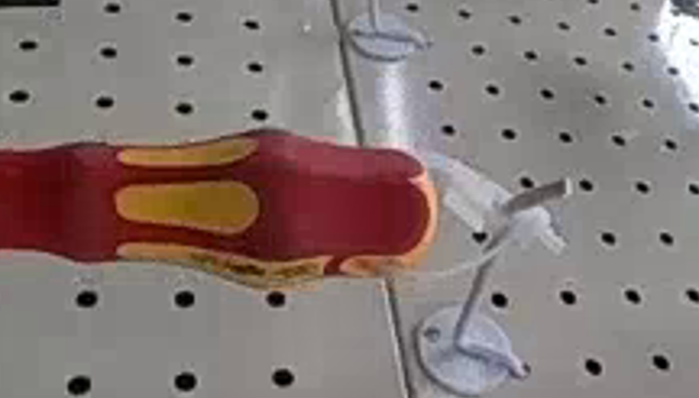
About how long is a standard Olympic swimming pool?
A standard Olympic swimming pool is 50 metres long.

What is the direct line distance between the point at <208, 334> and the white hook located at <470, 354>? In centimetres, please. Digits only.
8.6

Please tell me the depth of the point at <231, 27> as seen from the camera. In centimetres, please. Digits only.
32.2

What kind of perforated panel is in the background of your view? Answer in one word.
Pegboard

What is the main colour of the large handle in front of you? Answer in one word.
Red

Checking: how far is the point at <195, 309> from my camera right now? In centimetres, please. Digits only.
22.6

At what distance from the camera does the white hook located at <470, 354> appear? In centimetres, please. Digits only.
23.2

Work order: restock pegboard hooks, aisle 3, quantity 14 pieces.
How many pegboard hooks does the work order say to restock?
The work order says to restock 14 pieces.

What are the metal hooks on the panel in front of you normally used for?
Hanging up tools or goods

